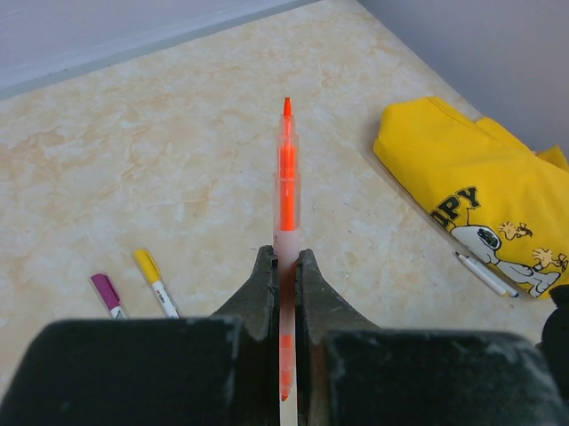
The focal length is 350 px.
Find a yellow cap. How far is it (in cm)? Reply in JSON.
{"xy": [143, 256], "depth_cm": 37.7}
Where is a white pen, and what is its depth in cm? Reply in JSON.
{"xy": [478, 270], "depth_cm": 47.9}
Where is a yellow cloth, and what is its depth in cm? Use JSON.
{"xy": [499, 195], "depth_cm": 48.1}
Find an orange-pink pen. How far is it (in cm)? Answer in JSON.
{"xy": [287, 177], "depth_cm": 11.1}
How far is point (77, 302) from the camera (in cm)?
35.0
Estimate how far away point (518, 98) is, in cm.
62.9
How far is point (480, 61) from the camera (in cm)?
64.5
